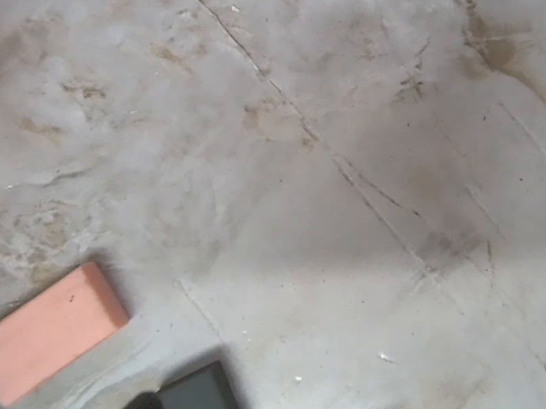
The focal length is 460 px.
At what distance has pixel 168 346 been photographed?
190 millimetres

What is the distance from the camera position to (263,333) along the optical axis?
183 millimetres

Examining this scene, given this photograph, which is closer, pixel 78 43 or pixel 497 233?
pixel 497 233

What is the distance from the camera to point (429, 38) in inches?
6.60

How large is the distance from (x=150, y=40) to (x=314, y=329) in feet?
0.394

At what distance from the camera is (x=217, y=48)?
183 millimetres

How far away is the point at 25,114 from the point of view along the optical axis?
0.645 ft

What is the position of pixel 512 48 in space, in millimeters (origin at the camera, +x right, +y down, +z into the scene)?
(93, -57, 162)

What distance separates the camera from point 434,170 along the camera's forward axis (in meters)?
0.169

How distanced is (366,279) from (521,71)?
97 mm

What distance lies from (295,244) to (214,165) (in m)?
0.042

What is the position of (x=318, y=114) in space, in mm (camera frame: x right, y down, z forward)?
(18, -32, 177)

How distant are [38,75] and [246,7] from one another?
8.1 cm

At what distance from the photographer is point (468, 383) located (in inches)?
6.69

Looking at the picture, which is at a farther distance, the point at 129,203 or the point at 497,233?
the point at 129,203

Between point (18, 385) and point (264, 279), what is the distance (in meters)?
0.087

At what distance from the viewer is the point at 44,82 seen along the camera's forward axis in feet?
0.640

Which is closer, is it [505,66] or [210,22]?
[505,66]

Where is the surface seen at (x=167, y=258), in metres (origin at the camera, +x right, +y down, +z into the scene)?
(-0.037, 0.018, 0.189)

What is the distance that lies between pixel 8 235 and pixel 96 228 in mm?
31

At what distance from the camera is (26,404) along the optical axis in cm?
19.9
